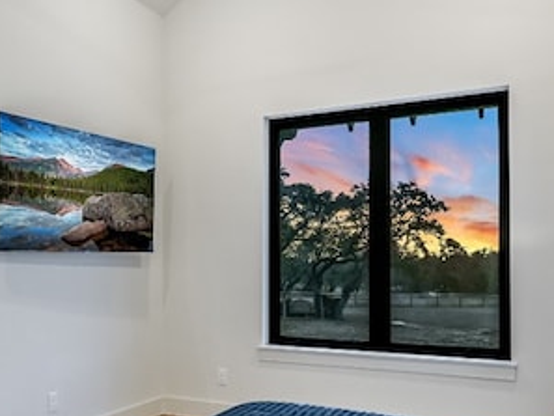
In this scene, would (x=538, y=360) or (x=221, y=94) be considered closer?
(x=538, y=360)

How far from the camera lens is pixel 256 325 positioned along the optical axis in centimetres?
439

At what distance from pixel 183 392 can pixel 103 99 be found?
7.00 feet

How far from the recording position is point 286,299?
446 cm

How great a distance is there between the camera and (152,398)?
452cm

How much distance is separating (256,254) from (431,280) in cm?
118

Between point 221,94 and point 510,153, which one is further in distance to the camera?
point 221,94

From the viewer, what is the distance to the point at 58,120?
12.6 ft

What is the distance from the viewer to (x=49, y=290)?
3.70m

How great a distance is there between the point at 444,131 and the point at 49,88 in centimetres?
241

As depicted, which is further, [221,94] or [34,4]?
[221,94]

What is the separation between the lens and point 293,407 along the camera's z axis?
284 centimetres

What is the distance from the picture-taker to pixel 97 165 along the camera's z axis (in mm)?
3969

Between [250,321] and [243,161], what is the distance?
1117 millimetres

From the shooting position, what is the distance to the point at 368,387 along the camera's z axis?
13.3 feet

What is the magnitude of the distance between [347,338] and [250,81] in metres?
1.88

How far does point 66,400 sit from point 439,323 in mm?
2348

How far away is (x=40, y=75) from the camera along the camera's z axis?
3.74m

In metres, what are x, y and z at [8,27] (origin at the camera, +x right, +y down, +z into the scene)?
(-1.47, -0.98, 3.55)

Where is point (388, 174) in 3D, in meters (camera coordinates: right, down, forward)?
(0.72, -0.21, 4.21)

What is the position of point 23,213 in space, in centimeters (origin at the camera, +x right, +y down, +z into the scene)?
(-139, 4, 347)
